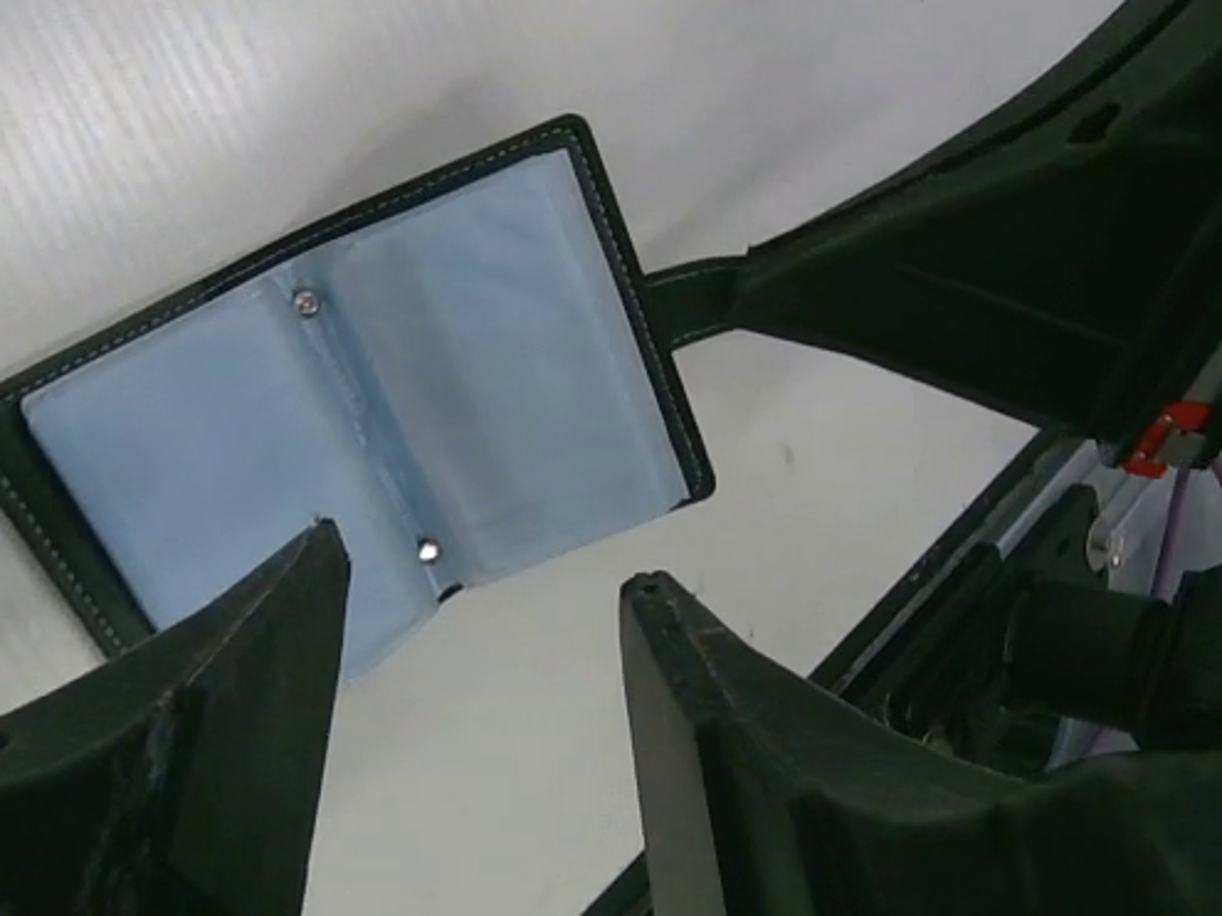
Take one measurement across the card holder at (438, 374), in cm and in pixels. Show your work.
True span ~ 14.4 cm
Edges: (60, 587), (643, 295)
Span in the image = sqrt((643 - 60)**2 + (587 - 295)**2) = 652 px
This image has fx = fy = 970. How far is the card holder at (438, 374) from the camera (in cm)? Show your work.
Depth = focal length * true span / span in the image = 970 * 14.4 / 652 = 21.4 cm
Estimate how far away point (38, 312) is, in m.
0.197
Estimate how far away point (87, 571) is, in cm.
20.3
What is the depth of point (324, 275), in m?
0.226
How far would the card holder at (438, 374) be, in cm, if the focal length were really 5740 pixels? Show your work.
Depth = focal length * true span / span in the image = 5740 * 14.4 / 652 = 126.8 cm
